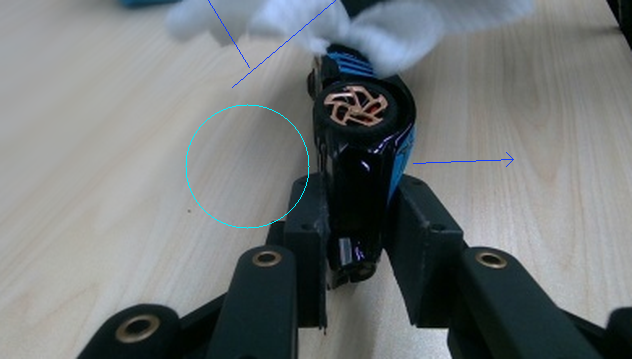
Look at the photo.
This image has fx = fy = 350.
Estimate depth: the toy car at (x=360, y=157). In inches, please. Looks like 2.9 inches.
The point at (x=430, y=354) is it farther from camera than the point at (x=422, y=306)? yes
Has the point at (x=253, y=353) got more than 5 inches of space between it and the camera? no
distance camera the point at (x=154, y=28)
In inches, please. That's 9.5 inches.
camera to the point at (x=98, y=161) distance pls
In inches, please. It's 6.5 inches away.
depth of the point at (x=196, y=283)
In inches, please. About 5.1 inches from the camera.
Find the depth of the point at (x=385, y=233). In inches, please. It's roughly 3.5 inches from the lens.
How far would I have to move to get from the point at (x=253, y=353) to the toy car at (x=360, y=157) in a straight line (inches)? Roughly 1.7 inches.
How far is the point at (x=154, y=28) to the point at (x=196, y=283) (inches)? It's about 7.6 inches.
